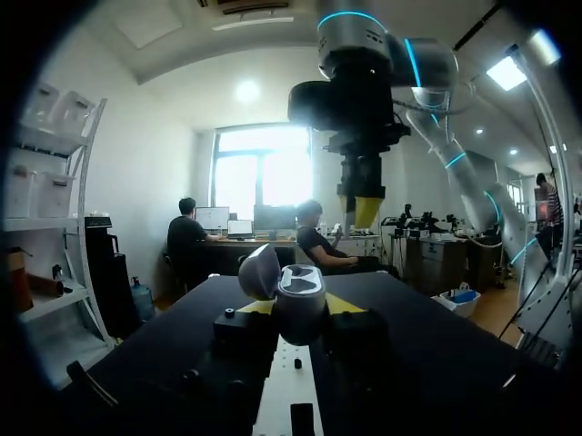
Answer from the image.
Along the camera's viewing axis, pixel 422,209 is 252 cm out.
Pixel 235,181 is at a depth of 292 cm.
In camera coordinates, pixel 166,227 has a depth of 207 cm.
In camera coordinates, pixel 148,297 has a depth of 120 cm.
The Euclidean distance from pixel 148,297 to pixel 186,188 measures 186 cm.
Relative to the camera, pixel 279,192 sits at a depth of 293 cm.
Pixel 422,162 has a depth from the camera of 250 cm.
